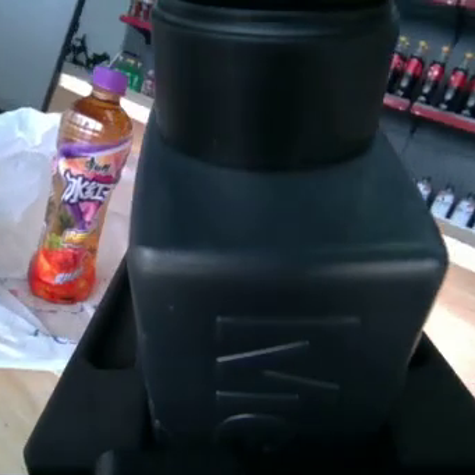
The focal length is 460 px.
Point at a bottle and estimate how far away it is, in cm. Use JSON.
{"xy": [96, 126], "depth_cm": 37.3}
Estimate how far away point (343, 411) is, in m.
0.067
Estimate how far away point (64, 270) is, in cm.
41.7
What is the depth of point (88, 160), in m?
0.376
